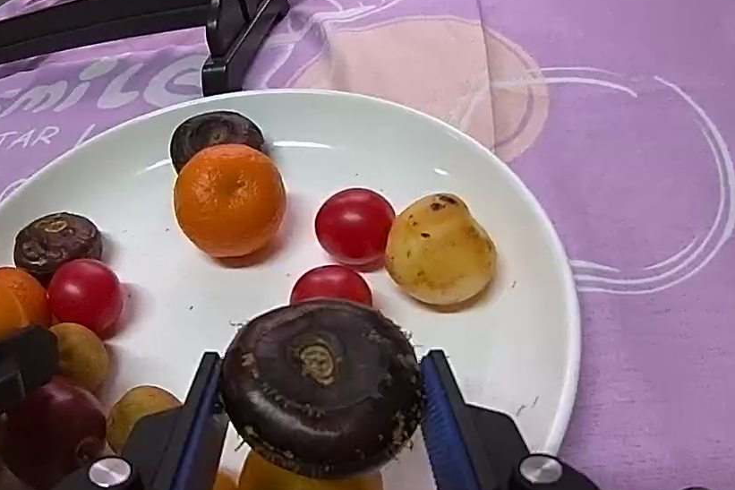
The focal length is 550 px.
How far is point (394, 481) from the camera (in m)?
0.150
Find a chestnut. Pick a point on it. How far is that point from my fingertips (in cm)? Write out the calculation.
Where the fingertips would meet: at (333, 380), depth ≈ 12.9 cm
Chestnut: at (322, 395), depth ≈ 10.3 cm
Forward = object depth − fingertip depth = 10.3 − 12.9 = -2.6 cm
Right of the fingertips ≈ -0.2 cm
Down from the fingertips ≈ -0.4 cm
Distance = √(forward² + right² + down²) = √((-2.6)² + (-0.2)² + (-0.4)²) = 2.6 cm
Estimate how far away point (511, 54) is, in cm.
29.3
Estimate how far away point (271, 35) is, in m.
0.390
